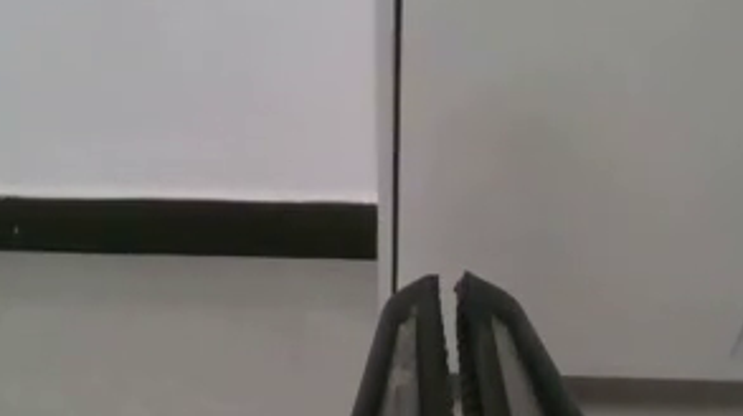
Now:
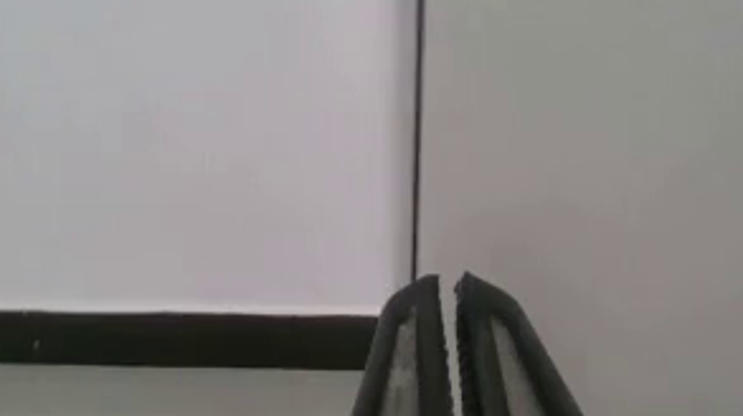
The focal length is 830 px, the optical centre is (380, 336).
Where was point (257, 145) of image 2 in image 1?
[237, 20]
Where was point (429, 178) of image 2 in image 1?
[414, 60]
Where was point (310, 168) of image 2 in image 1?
[294, 45]
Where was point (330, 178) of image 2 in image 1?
[316, 57]
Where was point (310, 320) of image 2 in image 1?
[297, 208]
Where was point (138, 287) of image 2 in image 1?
[117, 173]
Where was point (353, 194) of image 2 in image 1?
[341, 74]
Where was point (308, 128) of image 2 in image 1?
[291, 0]
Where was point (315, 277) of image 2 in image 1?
[302, 163]
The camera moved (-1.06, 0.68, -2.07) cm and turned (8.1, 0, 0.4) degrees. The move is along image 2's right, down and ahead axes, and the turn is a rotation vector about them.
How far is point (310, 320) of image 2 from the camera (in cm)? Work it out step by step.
Match in image 1: (297, 208)
Lens distortion: small
Without the rotation = (297, 208) rotated by (-8.1, 0, -0.4) degrees = (297, 327)
Disparity in x = 297 − 310 = -13 px
Pixels from centre = 297 − 380 = -83 px
Depth = (focal length × move right − pixels from centre × move ahead) ÷ disparity = (830 × (-1.06) − (-83) × (-2.07)) ÷ (-13) = (-879.8 − 171.81) ÷ (-13) = -1051.61 ÷ (-13) = 80.9 cm
